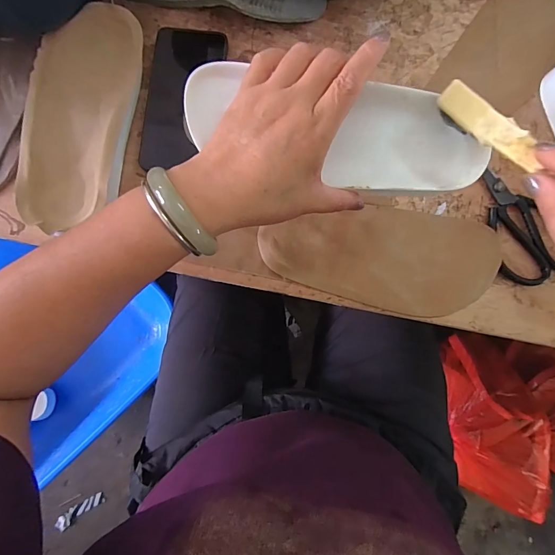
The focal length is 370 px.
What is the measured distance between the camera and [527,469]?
78.9 centimetres

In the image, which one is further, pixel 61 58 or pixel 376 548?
pixel 61 58

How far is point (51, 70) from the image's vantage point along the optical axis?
385 mm

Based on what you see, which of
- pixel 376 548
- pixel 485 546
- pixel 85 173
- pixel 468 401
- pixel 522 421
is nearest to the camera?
pixel 376 548

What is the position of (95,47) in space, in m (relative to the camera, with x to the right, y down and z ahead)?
(-0.189, -0.239, 0.389)

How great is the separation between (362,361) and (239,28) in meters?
0.44

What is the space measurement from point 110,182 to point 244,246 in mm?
146

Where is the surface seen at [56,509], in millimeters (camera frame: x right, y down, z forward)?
(-586, 618, 995)

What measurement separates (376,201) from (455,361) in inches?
27.41

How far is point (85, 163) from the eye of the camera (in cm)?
37.8

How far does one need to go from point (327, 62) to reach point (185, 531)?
29.9 cm

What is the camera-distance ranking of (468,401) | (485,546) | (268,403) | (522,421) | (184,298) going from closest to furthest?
1. (268,403)
2. (184,298)
3. (522,421)
4. (468,401)
5. (485,546)

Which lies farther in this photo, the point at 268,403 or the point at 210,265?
the point at 268,403

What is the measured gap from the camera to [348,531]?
225mm

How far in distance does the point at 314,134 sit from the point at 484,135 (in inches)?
4.87

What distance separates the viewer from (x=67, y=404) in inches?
33.61

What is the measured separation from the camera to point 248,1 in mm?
392

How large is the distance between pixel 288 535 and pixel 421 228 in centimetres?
30.8

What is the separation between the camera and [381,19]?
0.43 m

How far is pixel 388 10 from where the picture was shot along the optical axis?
42.9 cm

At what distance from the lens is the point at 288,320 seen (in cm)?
108.1

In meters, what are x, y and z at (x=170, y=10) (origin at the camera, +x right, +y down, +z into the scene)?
(-0.122, -0.307, 0.428)

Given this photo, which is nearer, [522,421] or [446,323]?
[446,323]
